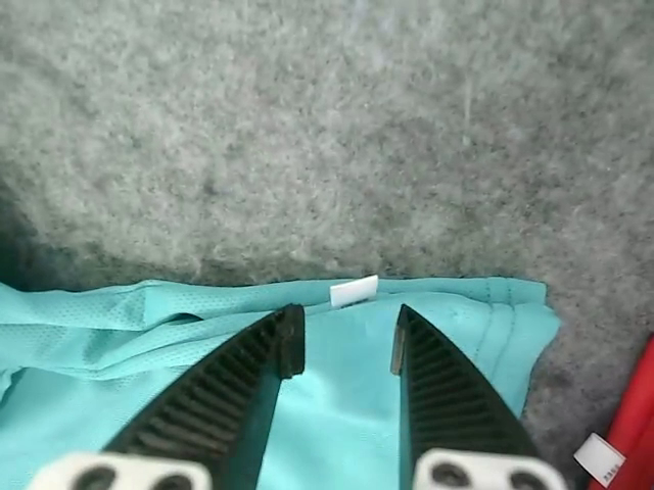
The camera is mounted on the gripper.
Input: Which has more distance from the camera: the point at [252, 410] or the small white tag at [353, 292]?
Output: The small white tag at [353, 292] is deeper.
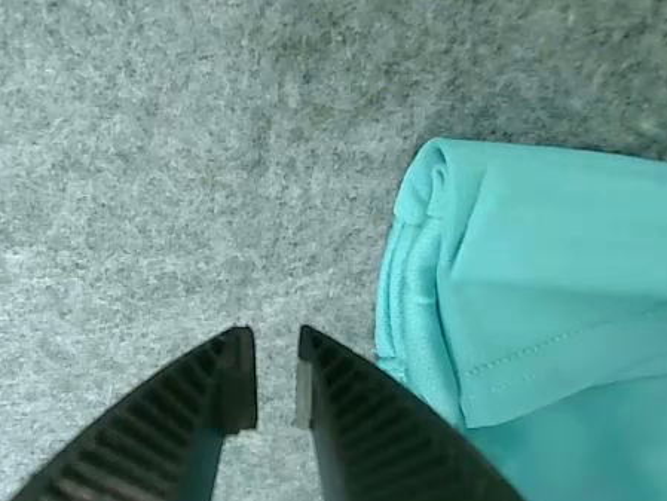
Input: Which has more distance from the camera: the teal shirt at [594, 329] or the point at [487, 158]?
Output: The teal shirt at [594, 329] is deeper.
